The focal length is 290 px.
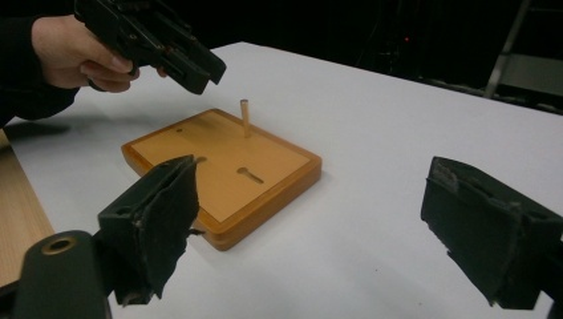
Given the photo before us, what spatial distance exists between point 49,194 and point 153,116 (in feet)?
0.536

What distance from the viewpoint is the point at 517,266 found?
64 millimetres

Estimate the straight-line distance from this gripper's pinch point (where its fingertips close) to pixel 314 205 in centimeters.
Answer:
14.0

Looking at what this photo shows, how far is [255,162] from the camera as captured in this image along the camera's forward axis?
264 mm

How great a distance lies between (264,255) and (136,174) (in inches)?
6.53

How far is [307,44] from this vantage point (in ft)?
5.569

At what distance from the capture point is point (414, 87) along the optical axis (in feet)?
1.501

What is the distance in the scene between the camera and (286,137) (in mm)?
340

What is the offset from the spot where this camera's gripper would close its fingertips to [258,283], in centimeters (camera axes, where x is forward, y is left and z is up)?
(7.7, 2.4, -7.5)

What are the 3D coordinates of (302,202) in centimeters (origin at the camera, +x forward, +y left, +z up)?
(25.0, -1.8, -3.8)

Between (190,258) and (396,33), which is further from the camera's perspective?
(396,33)

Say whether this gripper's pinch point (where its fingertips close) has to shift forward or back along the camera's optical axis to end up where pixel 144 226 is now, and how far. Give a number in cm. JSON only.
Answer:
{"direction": "back", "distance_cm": 5.0}

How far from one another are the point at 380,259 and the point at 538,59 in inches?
69.12

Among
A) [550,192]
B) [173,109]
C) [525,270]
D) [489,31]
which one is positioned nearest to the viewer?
[525,270]

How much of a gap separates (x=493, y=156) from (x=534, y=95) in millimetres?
1662

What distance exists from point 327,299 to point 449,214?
12.1 cm

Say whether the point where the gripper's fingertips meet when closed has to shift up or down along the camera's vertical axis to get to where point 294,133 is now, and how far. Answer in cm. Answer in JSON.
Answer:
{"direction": "up", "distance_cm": 3.7}

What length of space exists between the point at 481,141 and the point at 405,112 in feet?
0.316

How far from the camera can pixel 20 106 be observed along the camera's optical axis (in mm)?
315

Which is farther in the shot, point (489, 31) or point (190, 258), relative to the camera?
point (489, 31)

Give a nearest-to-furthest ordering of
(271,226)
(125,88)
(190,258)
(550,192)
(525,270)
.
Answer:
(525,270) → (190,258) → (271,226) → (550,192) → (125,88)

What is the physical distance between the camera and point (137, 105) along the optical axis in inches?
16.83

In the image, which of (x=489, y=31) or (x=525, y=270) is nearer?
(x=525, y=270)

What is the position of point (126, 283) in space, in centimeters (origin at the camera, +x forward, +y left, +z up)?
(6.7, 3.6, -2.9)

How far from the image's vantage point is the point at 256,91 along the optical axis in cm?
46.1

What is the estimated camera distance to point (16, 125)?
0.383m

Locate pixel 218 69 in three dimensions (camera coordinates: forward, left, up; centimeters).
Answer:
(28.9, 6.3, 8.9)
